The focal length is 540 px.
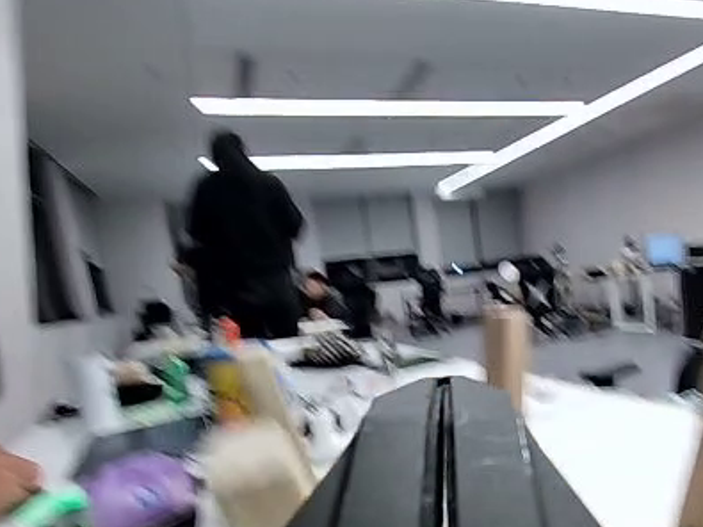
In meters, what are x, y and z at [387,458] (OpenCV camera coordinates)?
(0.004, 0.026, 0.069)

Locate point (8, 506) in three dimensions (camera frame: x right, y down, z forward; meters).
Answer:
(-0.463, 0.333, 0.769)

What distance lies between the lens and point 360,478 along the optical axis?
6.6cm

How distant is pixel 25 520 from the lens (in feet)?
2.390

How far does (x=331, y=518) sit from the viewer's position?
62 millimetres

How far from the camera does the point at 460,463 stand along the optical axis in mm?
65

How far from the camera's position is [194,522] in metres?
0.672

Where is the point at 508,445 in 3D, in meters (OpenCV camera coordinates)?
(0.021, 0.024, 0.067)

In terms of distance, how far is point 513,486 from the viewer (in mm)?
60

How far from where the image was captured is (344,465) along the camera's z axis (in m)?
0.069

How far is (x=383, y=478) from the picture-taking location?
2.58 inches

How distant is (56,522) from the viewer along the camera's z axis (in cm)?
72.6
